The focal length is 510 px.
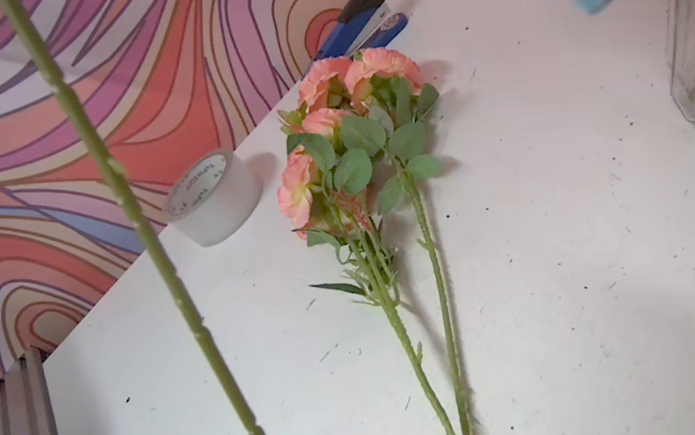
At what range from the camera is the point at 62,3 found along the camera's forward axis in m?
0.648

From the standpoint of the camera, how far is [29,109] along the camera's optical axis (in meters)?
0.657

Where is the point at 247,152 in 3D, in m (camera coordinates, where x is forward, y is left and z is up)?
(0.703, 0.117, 0.077)

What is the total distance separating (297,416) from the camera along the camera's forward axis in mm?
384

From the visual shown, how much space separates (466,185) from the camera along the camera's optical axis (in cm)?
41.4

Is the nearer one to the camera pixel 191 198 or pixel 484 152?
pixel 484 152

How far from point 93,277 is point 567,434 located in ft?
2.100

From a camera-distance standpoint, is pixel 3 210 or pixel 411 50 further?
pixel 3 210

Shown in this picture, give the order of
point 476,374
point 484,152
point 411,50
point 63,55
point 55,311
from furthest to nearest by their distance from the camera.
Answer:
point 55,311 → point 63,55 → point 411,50 → point 484,152 → point 476,374

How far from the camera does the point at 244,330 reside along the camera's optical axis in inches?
19.09

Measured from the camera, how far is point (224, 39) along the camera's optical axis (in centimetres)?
74.1

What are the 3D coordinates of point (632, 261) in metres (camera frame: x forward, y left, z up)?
(0.278, -0.174, -0.025)

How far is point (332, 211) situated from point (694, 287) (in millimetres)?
286

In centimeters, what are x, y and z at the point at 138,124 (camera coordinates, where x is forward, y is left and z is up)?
(71.6, 24.5, 10.7)

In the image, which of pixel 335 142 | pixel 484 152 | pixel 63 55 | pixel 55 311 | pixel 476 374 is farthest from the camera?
pixel 55 311

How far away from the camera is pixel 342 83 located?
0.554m

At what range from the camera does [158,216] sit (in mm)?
754

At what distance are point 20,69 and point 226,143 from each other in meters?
0.226

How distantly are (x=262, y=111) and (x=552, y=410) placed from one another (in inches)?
24.66

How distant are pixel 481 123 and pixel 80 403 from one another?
47.5cm

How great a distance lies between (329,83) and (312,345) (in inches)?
10.24

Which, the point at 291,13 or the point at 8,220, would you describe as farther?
the point at 291,13

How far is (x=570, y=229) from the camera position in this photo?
0.321 m
